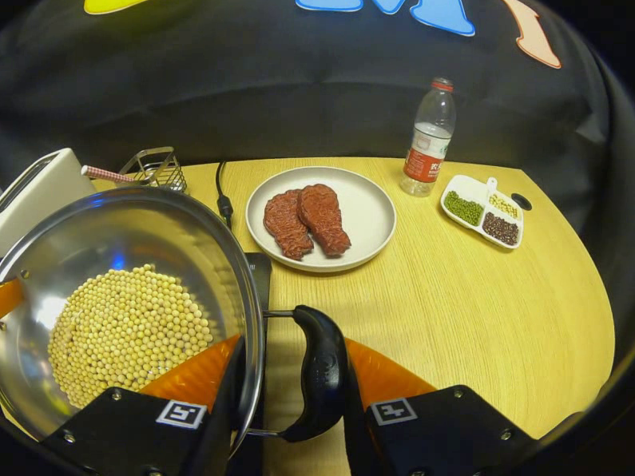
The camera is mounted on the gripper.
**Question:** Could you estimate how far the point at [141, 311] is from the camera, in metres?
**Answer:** 0.163

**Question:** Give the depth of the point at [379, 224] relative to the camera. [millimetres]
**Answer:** 367

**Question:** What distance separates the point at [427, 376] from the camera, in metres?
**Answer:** 0.221

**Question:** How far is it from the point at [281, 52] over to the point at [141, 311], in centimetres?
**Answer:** 45.3

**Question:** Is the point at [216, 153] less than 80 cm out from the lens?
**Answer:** Yes.

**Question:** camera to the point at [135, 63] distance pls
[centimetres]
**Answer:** 25.7

